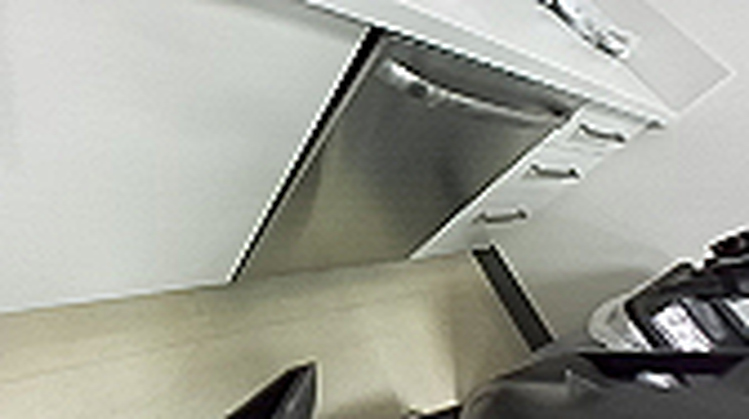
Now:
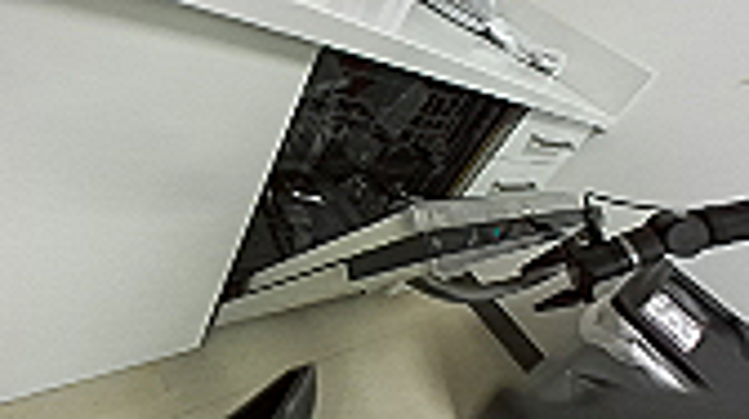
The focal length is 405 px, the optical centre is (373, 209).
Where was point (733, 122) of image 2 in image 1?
out of view
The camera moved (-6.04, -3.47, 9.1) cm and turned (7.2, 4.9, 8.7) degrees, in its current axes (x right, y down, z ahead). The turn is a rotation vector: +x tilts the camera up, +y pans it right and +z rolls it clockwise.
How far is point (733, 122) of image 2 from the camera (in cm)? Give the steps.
Same point in image 1: out of view, so can't triangulate
Depth by eye ≈ 110.7 cm
